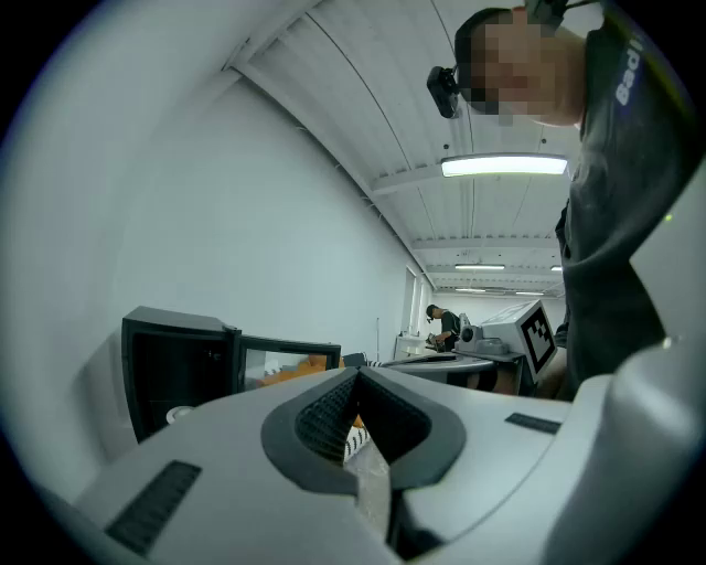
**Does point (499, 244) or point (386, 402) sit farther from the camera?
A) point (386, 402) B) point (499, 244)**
B

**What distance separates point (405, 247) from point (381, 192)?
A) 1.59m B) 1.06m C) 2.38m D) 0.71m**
A

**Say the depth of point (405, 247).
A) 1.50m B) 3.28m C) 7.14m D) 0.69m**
B

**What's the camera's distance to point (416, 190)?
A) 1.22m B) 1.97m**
B

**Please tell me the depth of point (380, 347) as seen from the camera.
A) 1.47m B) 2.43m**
B

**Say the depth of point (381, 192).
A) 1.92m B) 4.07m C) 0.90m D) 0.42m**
A

